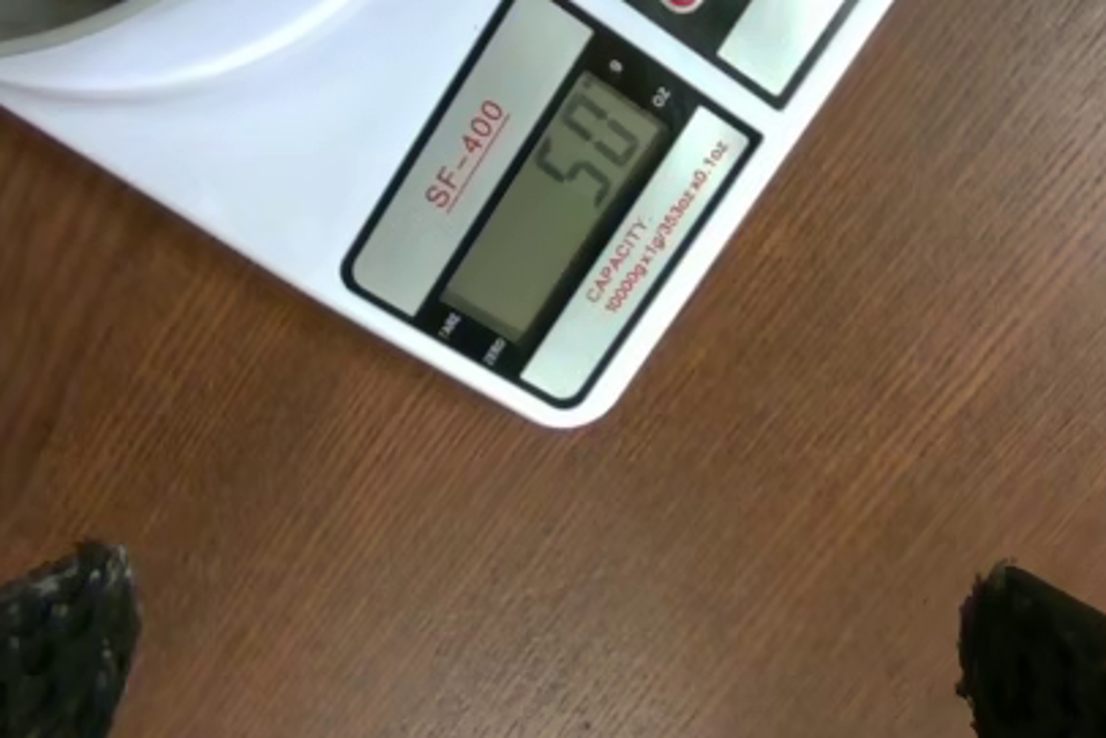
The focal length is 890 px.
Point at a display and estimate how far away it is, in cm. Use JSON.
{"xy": [573, 181], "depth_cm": 17.1}
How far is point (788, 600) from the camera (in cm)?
21.0
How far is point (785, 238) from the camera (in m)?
0.19
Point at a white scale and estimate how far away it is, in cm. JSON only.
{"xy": [483, 99], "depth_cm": 16.5}
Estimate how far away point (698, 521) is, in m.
0.21
